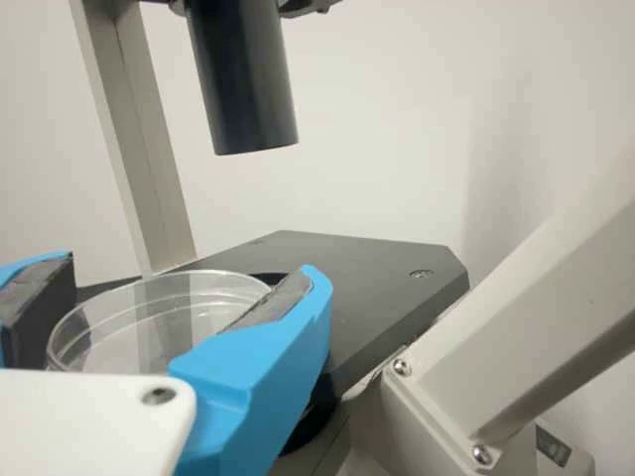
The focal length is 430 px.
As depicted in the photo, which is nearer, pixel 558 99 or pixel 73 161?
pixel 558 99

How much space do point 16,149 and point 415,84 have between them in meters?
0.854

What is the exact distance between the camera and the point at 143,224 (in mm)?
323

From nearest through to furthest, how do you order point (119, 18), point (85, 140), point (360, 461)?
1. point (360, 461)
2. point (119, 18)
3. point (85, 140)

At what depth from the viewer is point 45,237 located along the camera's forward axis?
954mm

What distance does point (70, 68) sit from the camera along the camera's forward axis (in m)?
0.847

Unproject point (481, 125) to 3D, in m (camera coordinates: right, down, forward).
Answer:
(0.142, -0.097, 0.378)

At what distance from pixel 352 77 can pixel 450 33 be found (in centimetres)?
12.1

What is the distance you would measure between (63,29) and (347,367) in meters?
0.943

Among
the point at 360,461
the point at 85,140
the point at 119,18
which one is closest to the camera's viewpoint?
the point at 360,461

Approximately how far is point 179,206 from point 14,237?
0.822 meters

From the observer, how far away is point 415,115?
42.8 centimetres

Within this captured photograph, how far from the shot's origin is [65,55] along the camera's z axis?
840mm

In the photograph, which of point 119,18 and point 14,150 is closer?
point 119,18

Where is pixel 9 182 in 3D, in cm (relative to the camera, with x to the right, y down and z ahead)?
(-64.4, -11.3, 91.3)

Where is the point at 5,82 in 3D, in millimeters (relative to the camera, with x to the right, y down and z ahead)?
(-610, -301, 851)

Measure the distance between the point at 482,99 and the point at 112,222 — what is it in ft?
2.700

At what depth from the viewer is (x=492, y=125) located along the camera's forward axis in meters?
0.370

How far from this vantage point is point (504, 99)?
0.359 m

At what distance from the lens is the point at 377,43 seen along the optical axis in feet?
1.444

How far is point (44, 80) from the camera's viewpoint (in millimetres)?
853

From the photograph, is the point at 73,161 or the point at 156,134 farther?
the point at 73,161

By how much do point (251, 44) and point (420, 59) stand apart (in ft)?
0.841
